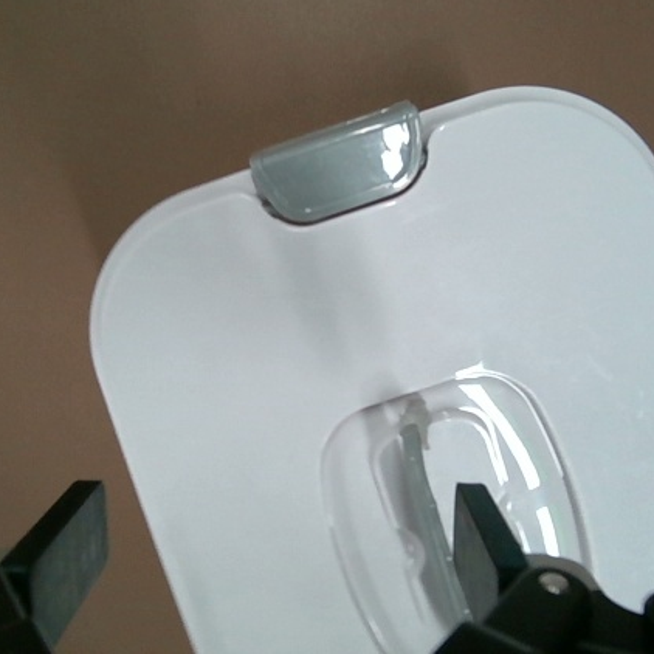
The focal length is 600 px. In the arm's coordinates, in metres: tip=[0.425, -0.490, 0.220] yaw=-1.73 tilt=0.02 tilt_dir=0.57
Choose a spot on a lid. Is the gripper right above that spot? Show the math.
Lid: at (493, 324)
Where the gripper would land: (294, 432)
Error right in the picture ≈ 0.078 m
Error up in the picture ≈ 0.042 m
Picture right, in the arm's axes = (cos(yaw), sin(yaw)) = (cos(-1.73), sin(-1.73)) = (-0.159, -0.987)
Picture up, in the arm's axes = (-sin(yaw), cos(yaw)) = (0.987, -0.159)
Move = error right × picture right + error up × picture up = 0.078 × (-0.159, -0.987) + 0.042 × (0.987, -0.159) = (0.029, -0.084) m
Target = tip + move = (0.425, -0.490) + (0.029, -0.084) = (0.454, -0.574) m
Length of the move = √(0.029² + (-0.084)²) = 0.089 m
Lined up (within 0.02 m)? 0.089 ≥ 0.02, so no
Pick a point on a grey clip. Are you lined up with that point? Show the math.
Grey clip: at (346, 166)
Where the gripper would land: (294, 432)
Error right in the picture ≈ 0.022 m
Error up in the picture ≈ 0.102 m
Picture right, in the arm's axes = (cos(yaw), sin(yaw)) = (cos(-1.73), sin(-1.73)) = (-0.159, -0.987)
Picture up, in the arm's axes = (-sin(yaw), cos(yaw)) = (0.987, -0.159)
Move = error right × picture right + error up × picture up = 0.022 × (-0.159, -0.987) + 0.102 × (0.987, -0.159) = (0.097, -0.038) m
Target = tip + move = (0.425, -0.490) + (0.097, -0.038) = (0.522, -0.528) m
Length of the move = √(0.097² + (-0.038)²) = 0.104 m
Lined up (within 0.02 m)? 0.104 ≥ 0.02, so no
